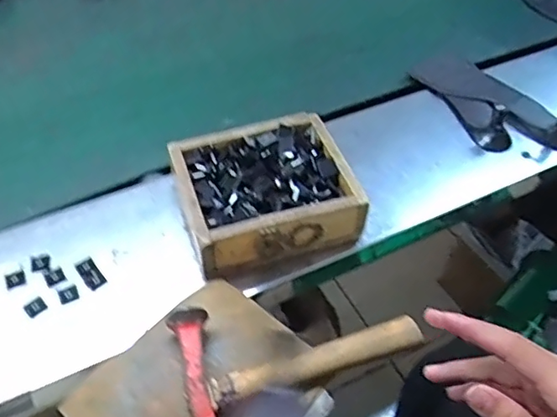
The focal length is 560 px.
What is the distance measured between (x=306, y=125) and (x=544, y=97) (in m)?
0.453

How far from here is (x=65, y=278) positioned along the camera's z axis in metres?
0.568

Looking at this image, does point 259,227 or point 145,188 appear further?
point 145,188

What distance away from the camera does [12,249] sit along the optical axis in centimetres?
59.5

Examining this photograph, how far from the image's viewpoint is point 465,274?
141.9cm

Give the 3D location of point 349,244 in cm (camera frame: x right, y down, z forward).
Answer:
(7.7, 3.9, 61.3)

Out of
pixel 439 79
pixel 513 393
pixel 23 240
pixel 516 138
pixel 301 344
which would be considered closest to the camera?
pixel 513 393

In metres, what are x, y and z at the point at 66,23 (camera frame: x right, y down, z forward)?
(-0.383, -0.336, 0.997)

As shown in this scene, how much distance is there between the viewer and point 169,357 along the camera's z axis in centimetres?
48.3

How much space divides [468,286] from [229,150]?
1.027 metres

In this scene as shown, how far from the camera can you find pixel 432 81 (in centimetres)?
81.6

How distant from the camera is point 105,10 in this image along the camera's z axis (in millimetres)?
1011

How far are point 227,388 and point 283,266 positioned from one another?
0.182 metres

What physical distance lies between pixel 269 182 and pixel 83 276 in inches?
8.52

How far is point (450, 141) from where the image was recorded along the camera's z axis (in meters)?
0.727

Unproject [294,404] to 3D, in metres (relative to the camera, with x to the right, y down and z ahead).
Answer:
(0.012, 0.156, 0.451)

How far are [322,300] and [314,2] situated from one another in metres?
0.551

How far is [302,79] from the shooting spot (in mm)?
944

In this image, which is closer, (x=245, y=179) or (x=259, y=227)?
(x=259, y=227)

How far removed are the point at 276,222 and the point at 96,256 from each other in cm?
19.7

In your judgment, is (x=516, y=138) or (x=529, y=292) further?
(x=529, y=292)

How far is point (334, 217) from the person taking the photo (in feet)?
1.867

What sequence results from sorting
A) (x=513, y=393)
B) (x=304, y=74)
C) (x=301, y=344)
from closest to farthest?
(x=513, y=393), (x=301, y=344), (x=304, y=74)
